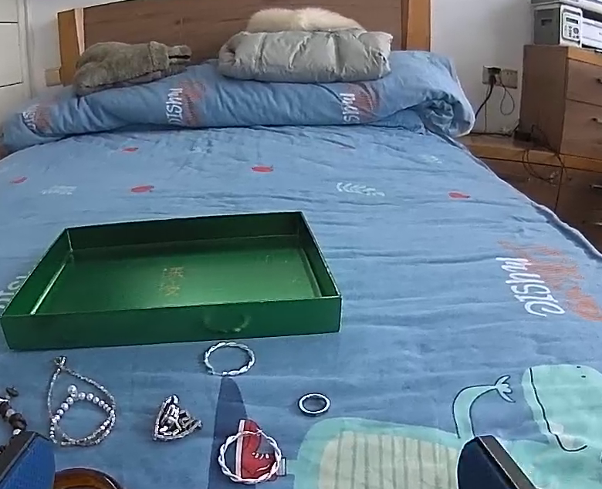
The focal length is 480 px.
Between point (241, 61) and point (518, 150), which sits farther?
point (518, 150)

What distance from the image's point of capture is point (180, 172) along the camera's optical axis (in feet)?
3.071

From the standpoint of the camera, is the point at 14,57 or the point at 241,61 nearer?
the point at 241,61

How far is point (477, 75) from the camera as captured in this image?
1897 millimetres

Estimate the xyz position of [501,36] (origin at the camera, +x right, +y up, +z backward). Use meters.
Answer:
(0.889, 0.927, -1.824)

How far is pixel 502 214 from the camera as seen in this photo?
0.734 meters

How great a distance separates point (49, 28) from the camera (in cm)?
179.2

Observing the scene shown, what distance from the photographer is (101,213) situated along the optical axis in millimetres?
700

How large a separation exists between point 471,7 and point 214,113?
1.235 m

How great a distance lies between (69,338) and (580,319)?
489 mm

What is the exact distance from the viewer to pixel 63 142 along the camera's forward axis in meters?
1.397

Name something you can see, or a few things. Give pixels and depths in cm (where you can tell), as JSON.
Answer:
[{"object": "small ring", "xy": [314, 403]}, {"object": "brooch", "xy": [176, 419], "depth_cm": 29.3}, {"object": "twisted silver bracelet", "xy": [229, 359]}, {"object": "jacket", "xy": [308, 54], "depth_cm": 140.5}, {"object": "empty green tray", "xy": [167, 329], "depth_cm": 37.6}, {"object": "plush toy", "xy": [130, 62], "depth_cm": 142.7}]

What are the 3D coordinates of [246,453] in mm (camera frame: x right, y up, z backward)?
(-33, -132, -280)

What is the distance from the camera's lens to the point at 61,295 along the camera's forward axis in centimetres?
45.2

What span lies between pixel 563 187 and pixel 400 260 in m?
1.444

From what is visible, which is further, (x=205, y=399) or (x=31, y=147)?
(x=31, y=147)

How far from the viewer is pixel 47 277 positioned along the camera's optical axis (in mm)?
469

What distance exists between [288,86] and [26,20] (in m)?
1.374
